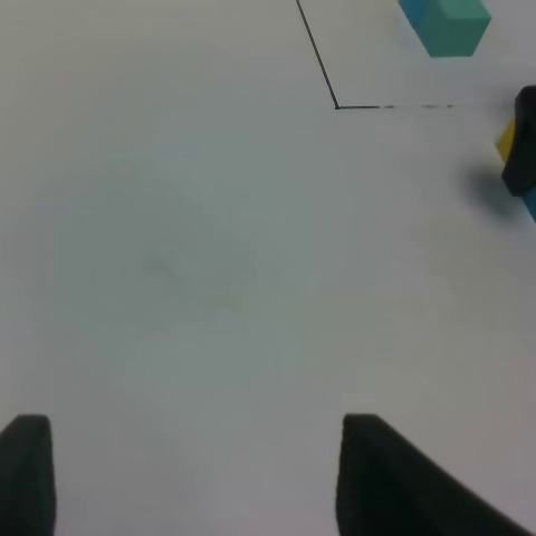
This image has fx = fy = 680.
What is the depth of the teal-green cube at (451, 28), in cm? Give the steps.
Actual size ≈ 5.6 cm
Edge pixels: (418, 28), (485, 28)
Apparent size = 485 − 418 = 67 px
Distance from the camera = focal length × actual size / apparent size = 680 × 5.6 / 67 = 56.8 cm
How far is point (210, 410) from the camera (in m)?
0.374
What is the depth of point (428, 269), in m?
0.447
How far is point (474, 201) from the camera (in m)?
0.488
